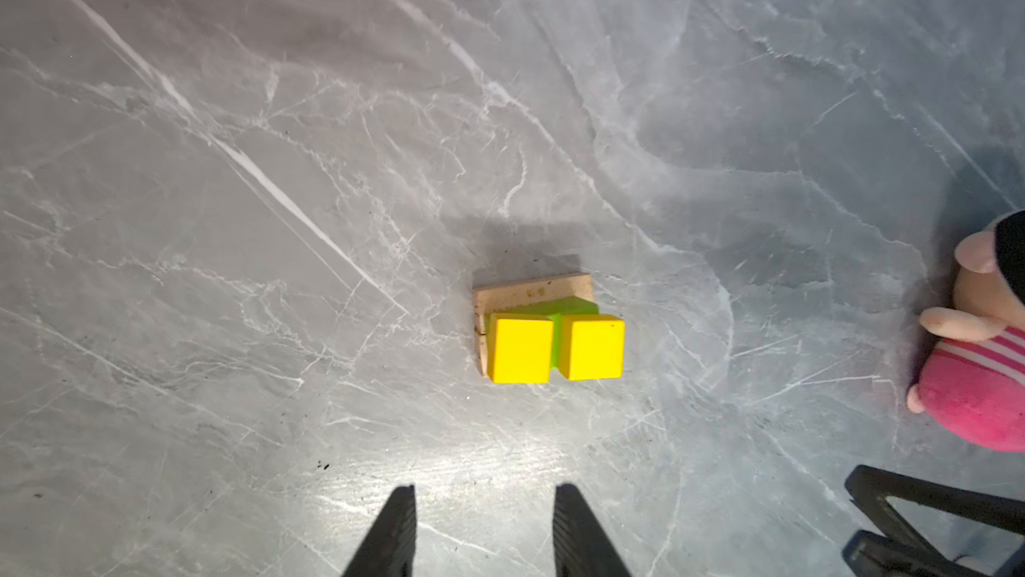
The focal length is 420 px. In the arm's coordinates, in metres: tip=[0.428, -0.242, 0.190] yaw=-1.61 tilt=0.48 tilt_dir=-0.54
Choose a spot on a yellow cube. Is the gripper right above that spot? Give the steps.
Yellow cube: at (591, 337)
Going straight down, the gripper lands at: (414, 346)
Offset right in the image: about 0.086 m
Offset up in the image: about 0.012 m
Image right, in the arm's axes = (cos(yaw), sin(yaw)) = (cos(-1.61), sin(-1.61)) = (-0.039, -0.999)
Image up, in the arm's axes = (-sin(yaw), cos(yaw)) = (0.999, -0.039)
Move = offset right * image right + offset up * image up = 0.086 * (-0.039, -0.999) + 0.012 * (0.999, -0.039) = (0.009, -0.086) m
Target = tip + move = (0.428, -0.242) + (0.009, -0.086) = (0.437, -0.328) m
Distance to move = sqrt(0.009^2 + (-0.086)^2) = 0.086 m
Lined up (within 0.02 m)? 0.086 >= 0.02, so no
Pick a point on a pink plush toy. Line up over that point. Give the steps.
Pink plush toy: at (975, 379)
Going straight down, the gripper lands at: (414, 346)
Offset right in the image: about 0.417 m
Offset up in the image: about -0.038 m
Image right, in the arm's axes = (cos(yaw), sin(yaw)) = (cos(-1.61), sin(-1.61)) = (-0.039, -0.999)
Image up, in the arm's axes = (-sin(yaw), cos(yaw)) = (0.999, -0.039)
Move = offset right * image right + offset up * image up = 0.417 * (-0.039, -0.999) + (-0.038) * (0.999, -0.039) = (-0.054, -0.415) m
Target = tip + move = (0.428, -0.242) + (-0.054, -0.415) = (0.374, -0.657) m
Distance to move = sqrt((-0.054)^2 + (-0.415)^2) = 0.418 m
Already lined up (within 0.02 m)? 0.418 >= 0.02, so no
